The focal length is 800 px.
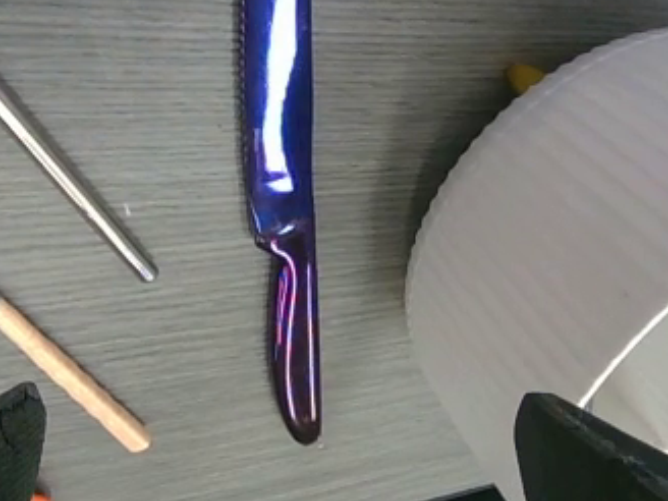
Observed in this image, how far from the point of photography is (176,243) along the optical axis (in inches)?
8.84

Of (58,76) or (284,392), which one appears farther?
(284,392)

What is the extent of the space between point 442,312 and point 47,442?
0.13 metres

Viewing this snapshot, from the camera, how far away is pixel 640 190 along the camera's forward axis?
7.25 inches

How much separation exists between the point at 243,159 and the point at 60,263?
0.06 metres

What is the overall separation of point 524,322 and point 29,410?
4.60 inches

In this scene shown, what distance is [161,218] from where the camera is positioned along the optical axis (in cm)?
21.8

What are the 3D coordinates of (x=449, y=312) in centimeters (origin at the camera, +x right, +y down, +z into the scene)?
(3.2, 1.7, 22.3)

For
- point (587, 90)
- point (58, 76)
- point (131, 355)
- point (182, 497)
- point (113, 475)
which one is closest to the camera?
point (58, 76)

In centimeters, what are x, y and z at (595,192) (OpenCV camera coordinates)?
(6.1, -1.3, 19.1)

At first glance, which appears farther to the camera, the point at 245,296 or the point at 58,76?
the point at 245,296

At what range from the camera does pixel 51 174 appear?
19.2 centimetres

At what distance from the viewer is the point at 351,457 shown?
0.33 meters

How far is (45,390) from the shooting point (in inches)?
9.31

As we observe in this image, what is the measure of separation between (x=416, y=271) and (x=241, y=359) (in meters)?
0.07

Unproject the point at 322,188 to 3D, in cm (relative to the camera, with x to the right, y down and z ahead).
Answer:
(-0.3, -1.8, 23.5)

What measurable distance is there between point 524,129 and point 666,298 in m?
0.07

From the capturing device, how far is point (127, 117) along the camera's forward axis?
19.6cm

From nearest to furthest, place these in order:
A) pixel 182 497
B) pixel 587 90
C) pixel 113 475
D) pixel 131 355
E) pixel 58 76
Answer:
pixel 58 76 < pixel 587 90 < pixel 131 355 < pixel 113 475 < pixel 182 497

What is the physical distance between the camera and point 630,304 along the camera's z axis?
174 mm

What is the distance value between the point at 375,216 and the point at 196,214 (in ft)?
0.19

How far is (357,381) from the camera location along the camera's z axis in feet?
0.98
